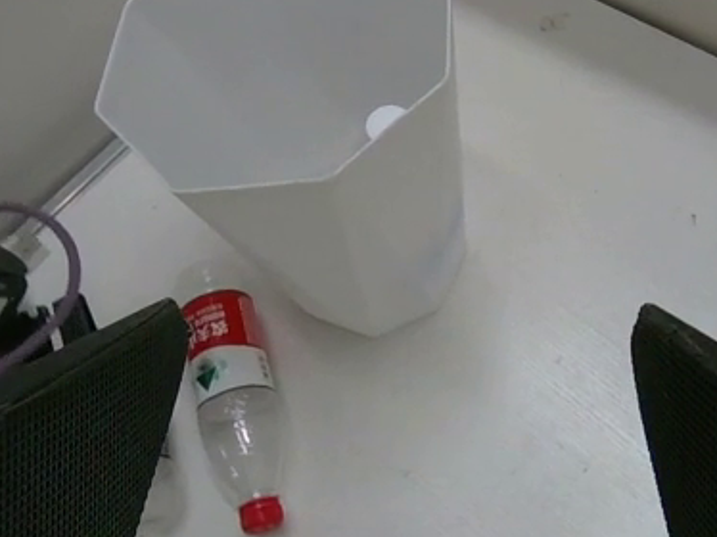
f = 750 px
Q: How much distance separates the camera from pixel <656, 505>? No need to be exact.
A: 54 cm
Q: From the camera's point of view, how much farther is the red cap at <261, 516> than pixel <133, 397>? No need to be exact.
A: 45 cm
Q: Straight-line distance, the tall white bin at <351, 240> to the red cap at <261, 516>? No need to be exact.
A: 24 cm
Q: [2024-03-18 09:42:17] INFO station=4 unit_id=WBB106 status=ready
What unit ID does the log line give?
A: WBB106
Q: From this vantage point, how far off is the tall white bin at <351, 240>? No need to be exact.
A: 46 cm
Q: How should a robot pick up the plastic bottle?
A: Grip it gently around the middle so the thin plastic isn't crushed.
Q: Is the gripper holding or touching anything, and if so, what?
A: Nothing that can be seen.
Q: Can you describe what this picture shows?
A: A white angular container and a clear plastic bottle lying on its side are on a white surface, with dark textured gripper fingers at the left and right edges.
